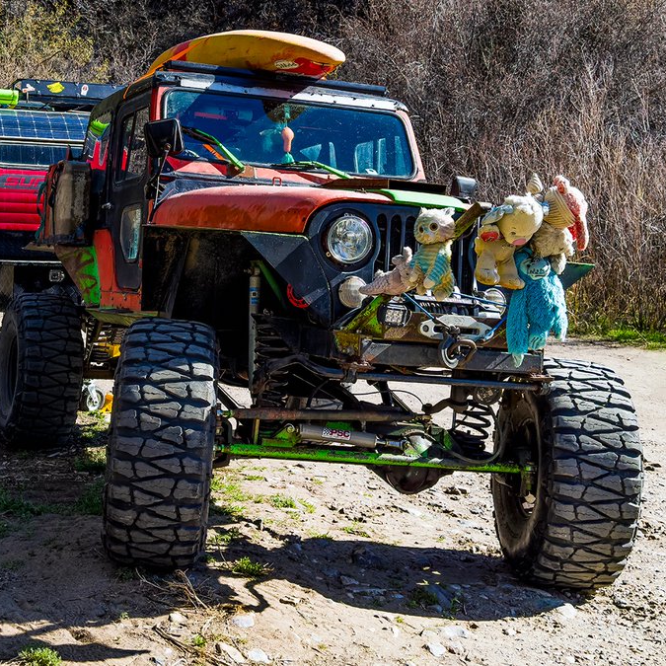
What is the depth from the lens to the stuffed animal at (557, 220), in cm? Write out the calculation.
Opposite edges: (555, 176), (561, 273)
True size across the view ≈ 36.1 cm
Apparent size = √((561 − 555)² + (273 − 176)²) = 97 px
Focal length ≈ 1070 px
Distance from the camera = focal length × true size ÷ apparent size = 1070 × 36.1 ÷ 97 = 398.2 cm
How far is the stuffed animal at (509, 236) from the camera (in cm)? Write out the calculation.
Opposite edges: (519, 195), (492, 286)
True size across the view ≈ 34.7 cm
Apparent size = √((519 − 492)² + (286 − 195)²) = 95 px
Distance from the camera = focal length × true size ÷ apparent size = 1070 × 34.7 ÷ 95 = 390.8 cm
